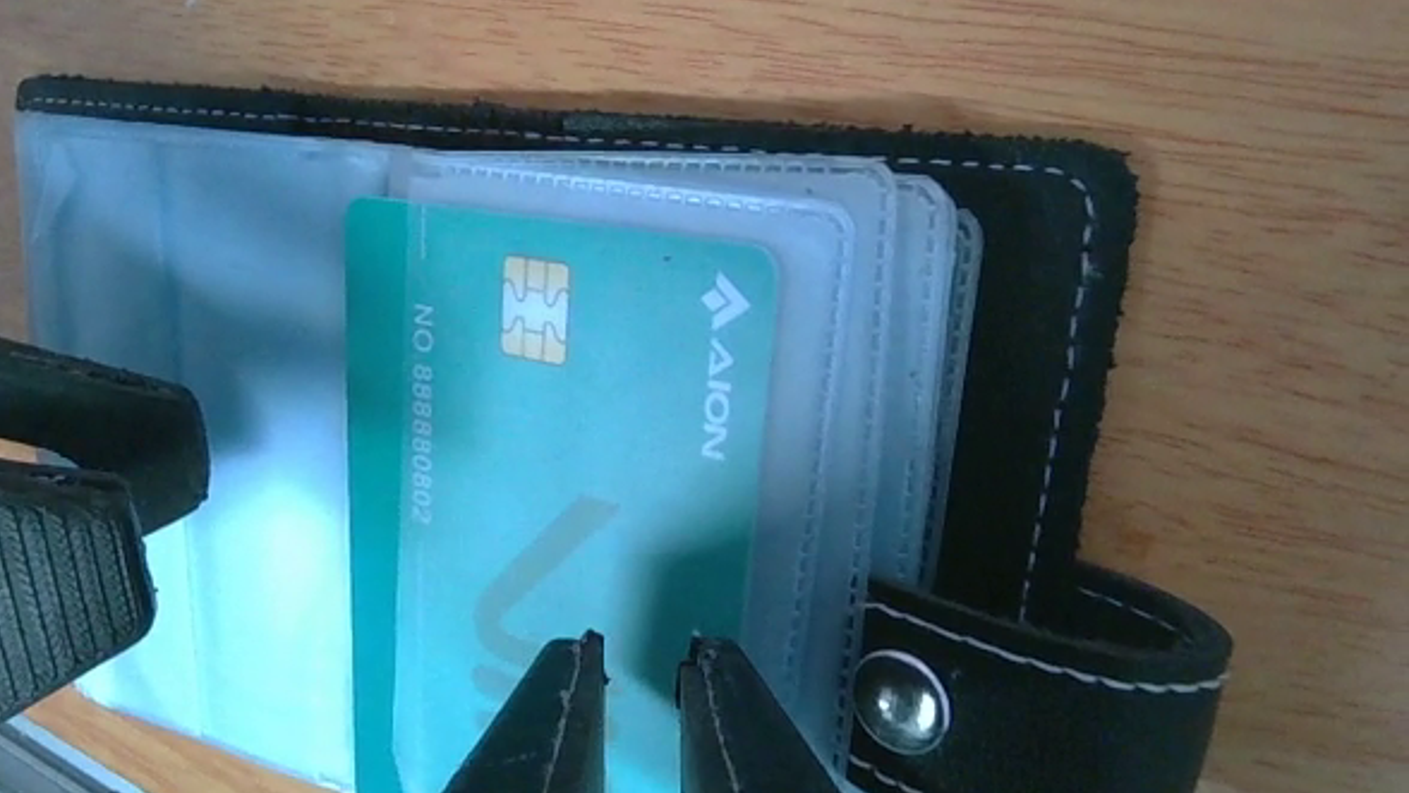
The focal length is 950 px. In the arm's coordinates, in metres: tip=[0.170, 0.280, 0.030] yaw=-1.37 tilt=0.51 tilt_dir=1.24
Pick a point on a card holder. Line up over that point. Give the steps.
Card holder: pixel (1055, 331)
Where the gripper would land: (669, 657)
Offset right in the picture: about 0.034 m
Offset up in the picture: about 0.036 m
Picture right, in the arm's axes = (cos(yaw), sin(yaw)) = (cos(-1.37), sin(-1.37)) = (0.199, -0.980)
Picture up, in the arm's axes = (-sin(yaw), cos(yaw)) = (0.980, 0.199)
Move = offset right * picture right + offset up * picture up = 0.034 * (0.199, -0.980) + 0.036 * (0.980, 0.199) = (0.042, -0.026) m
New position = tip + move = (0.170, 0.280) + (0.042, -0.026) = (0.212, 0.254) m
Distance to move = sqrt(0.042^2 + (-0.026)^2) = 0.049 m
Lined up already (within 0.02 m)? 0.049 >= 0.02, so no
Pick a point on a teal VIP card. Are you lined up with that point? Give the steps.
Teal VIP card: pixel (559, 379)
Where the gripper would land: (669, 657)
Offset right in the picture: about -0.013 m
Offset up in the picture: about 0.029 m
Picture right, in the arm's axes = (cos(yaw), sin(yaw)) = (cos(-1.37), sin(-1.37)) = (0.199, -0.980)
Picture up, in the arm's axes = (-sin(yaw), cos(yaw)) = (0.980, 0.199)
Move = offset right * picture right + offset up * picture up = -0.013 * (0.199, -0.980) + 0.029 * (0.980, 0.199) = (0.026, 0.019) m
New position = tip + move = (0.170, 0.280) + (0.026, 0.019) = (0.196, 0.299) m
Distance to move = sqrt(0.026^2 + 0.019^2) = 0.032 m
Lined up (within 0.02 m)? 0.032 >= 0.02, so no
